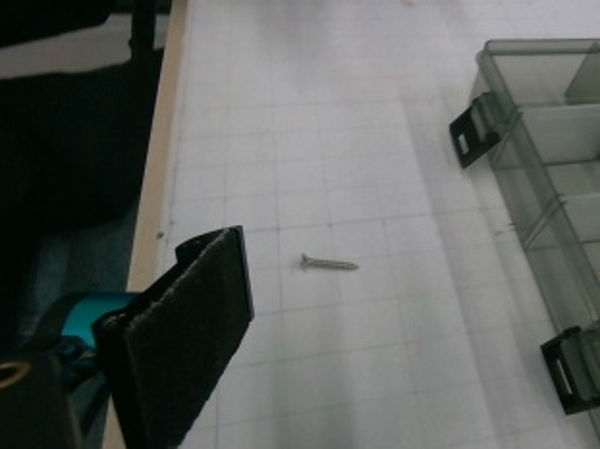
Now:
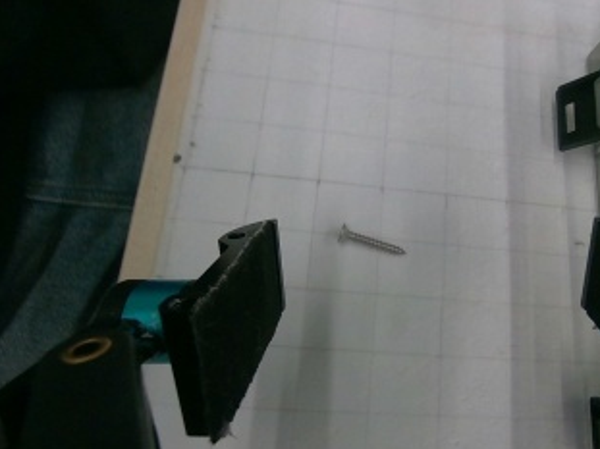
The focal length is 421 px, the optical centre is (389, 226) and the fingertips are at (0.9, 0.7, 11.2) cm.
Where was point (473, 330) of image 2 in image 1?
[429, 316]
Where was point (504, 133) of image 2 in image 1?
[418, 167]
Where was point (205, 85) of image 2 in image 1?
[177, 179]
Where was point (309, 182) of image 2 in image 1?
[270, 231]
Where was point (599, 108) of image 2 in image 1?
[478, 130]
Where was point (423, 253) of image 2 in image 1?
[373, 265]
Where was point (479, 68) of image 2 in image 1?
[388, 128]
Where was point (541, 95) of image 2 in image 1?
[439, 136]
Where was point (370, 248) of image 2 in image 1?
[328, 269]
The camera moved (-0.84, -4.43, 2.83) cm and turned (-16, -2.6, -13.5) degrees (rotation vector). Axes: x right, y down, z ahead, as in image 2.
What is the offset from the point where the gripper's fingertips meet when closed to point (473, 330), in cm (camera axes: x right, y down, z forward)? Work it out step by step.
In image 1: (429, 316)
Lens distortion: small
Corrected for the turn = (429, 316) rotated by (16, 2.6, 13.5) degrees = (439, 207)
Parallax in y = 207 - 330 = -123 px
Pixels from centre = 207 - 226 = -19 px
Depth = (focal length * move down - pixels from centre * move ahead) / parallax = (421 * (-4.43) - (-19) * 2.83) / (-123) = (-1865.03 - (-53.77)) / (-123) = -1811.26 / (-123) = 14.7 cm
Right of the camera = (x - centre x) * depth / focal length = (473 - 389) * 14.7 / 421 = 2.9 cm
Down from the camera = (y - centre y) * depth / focal length = (330 - 226) * 14.7 / 421 = 3.6 cm
From the fingertips = (right, down, depth) - fingertips = (2.9, 3.6, 14.7) - (0.9, 0.7, 11.2) = (2.0, 2.9, 3.5) cm
Between the fingers? no
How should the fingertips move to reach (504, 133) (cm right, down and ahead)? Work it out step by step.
In image 1: (418, 167)
Lens distortion: small
Corrected for the turn = (418, 167) rotated by (16, 2.6, 13.5) degrees = (469, 51)
Parallax in y = 51 - 133 = -82 px
Pixels from centre = 51 - 226 = -175 px
Depth = (focal length * move down - pixels from centre * move ahead) / parallax = (421 * (-4.43) - (-175) * 2.83) / (-82) = (-1865.03 - (-495.25)) / (-82) = -1369.78 / (-82) = 16.7 cm
Right of the camera = (x - centre x) * depth / focal length = (504 - 389) * 16.7 / 421 = 4.6 cm
Down from the camera = (y - centre y) * depth / focal length = (133 - 226) * 16.7 / 421 = -3.7 cm
From the fingertips = (right, down, depth) - fingertips = (4.6, -3.7, 16.7) - (0.9, 0.7, 11.2) = (3.7, -4.4, 5.5) cm
Between the fingers? no
